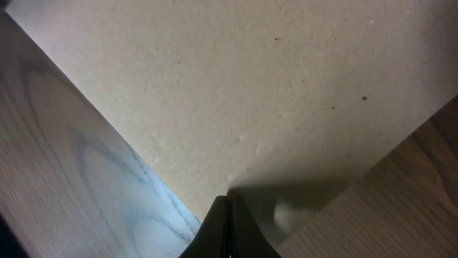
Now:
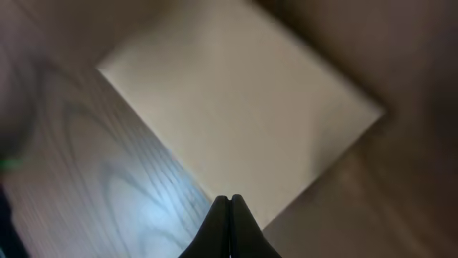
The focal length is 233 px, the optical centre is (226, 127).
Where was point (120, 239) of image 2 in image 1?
[104, 220]
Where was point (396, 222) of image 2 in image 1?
out of view
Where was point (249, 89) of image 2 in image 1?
out of view
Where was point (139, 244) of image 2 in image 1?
[126, 227]
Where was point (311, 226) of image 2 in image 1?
[343, 210]
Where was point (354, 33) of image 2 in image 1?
out of view
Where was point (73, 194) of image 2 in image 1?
[47, 170]
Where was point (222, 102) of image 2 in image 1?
[187, 23]
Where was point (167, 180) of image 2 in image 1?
hidden
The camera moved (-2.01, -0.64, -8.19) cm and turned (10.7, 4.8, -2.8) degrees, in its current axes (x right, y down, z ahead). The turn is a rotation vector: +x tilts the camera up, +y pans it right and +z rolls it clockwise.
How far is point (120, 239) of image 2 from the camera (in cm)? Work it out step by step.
Same point in image 1: (104, 220)
Lens distortion: small
Corrected for the turn = (104, 220) rotated by (-10.7, -4.8, 2.8) degrees = (57, 274)
Parallax in x = 57 - 120 = -63 px
Pixels from centre = 57 - 226 = -169 px
Depth = (focal length × move right - pixels from centre × move ahead) / parallax = (233 × (-2.01) - (-169) × (-8.19)) / (-63) = (-468.33 - 1384.11) / (-63) = -1852.44 / (-63) = 29.4 cm
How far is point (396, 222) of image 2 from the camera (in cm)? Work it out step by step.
Same point in image 1: out of view, so can't triangulate
Depth ≈ 24.2 cm
